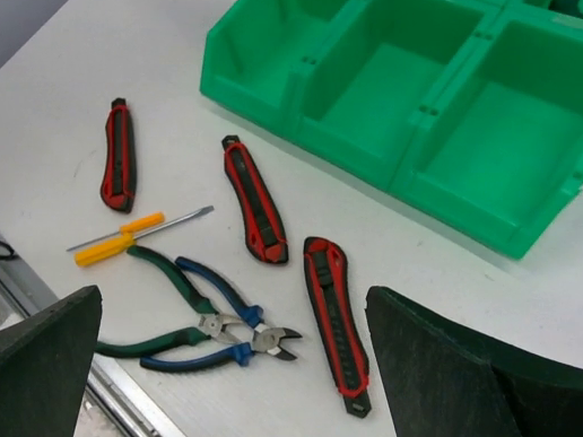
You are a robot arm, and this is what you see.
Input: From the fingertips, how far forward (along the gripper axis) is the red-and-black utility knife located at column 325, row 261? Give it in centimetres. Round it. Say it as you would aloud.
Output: Sixteen centimetres.
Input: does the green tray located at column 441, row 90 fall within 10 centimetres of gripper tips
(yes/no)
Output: No.
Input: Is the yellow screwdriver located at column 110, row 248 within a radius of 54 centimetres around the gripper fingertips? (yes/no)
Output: Yes.
